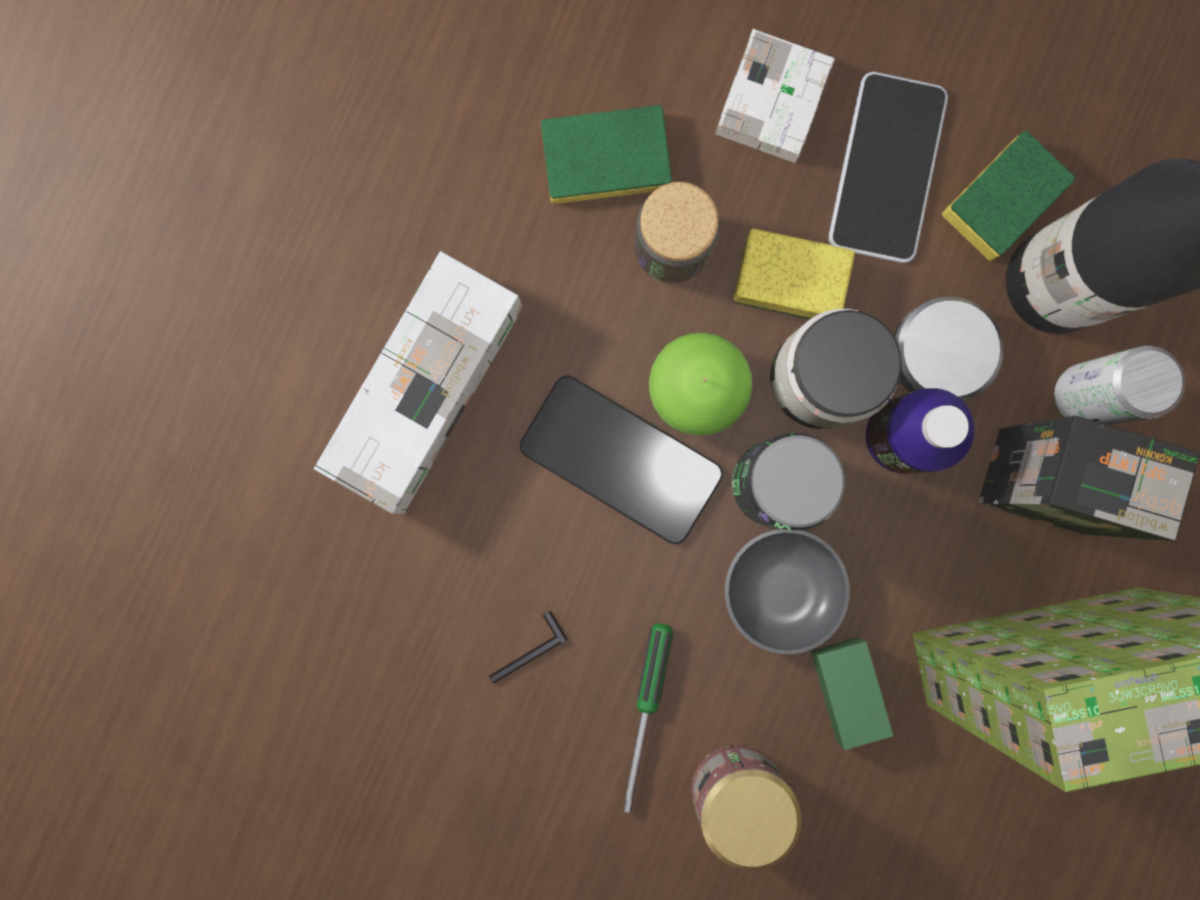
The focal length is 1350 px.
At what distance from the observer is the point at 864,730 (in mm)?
1069

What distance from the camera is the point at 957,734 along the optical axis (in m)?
1.10

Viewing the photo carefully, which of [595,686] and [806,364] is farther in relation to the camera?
[595,686]

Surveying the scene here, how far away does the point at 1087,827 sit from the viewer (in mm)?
1101

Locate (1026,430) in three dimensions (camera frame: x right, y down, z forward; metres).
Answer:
(0.328, -0.015, 1.037)

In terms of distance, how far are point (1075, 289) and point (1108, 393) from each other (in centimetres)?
8.2

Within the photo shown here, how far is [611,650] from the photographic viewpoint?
1.10 meters

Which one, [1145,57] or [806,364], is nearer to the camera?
[806,364]

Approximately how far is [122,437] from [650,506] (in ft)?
1.44

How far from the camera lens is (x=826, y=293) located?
107.5cm

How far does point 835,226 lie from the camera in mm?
1110

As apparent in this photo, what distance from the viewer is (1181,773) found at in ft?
3.62

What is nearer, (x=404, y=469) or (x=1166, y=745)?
(x=1166, y=745)

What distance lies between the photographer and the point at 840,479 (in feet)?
3.21

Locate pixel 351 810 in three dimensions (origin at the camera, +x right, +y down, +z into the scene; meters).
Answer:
(-0.203, 0.294, 1.100)

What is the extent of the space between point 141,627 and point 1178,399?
827mm

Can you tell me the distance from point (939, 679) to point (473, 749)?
37.7 cm
